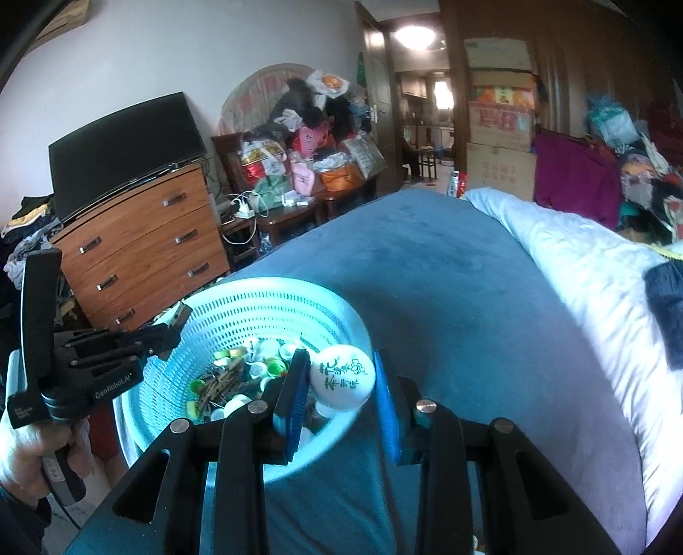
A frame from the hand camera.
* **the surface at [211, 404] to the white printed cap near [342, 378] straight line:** 32 centimeters.
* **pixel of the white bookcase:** White bookcase not found.
